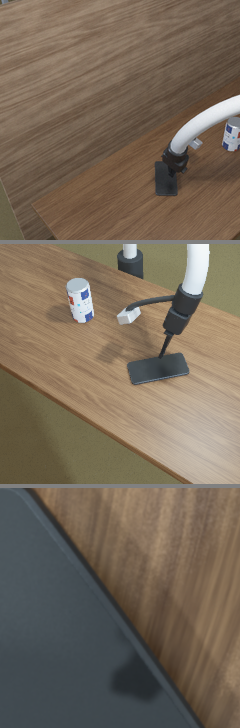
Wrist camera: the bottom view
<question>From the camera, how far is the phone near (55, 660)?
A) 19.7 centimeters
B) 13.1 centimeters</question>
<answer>B)</answer>
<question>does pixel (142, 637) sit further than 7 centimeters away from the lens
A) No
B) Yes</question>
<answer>B)</answer>
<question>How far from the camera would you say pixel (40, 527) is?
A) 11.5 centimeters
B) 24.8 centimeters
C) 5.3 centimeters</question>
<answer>A)</answer>
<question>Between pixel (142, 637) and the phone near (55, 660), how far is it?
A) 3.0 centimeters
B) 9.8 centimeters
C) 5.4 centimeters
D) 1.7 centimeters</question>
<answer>A)</answer>
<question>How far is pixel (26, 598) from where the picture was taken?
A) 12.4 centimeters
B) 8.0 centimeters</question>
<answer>A)</answer>
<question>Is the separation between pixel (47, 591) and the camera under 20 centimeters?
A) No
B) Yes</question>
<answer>B)</answer>
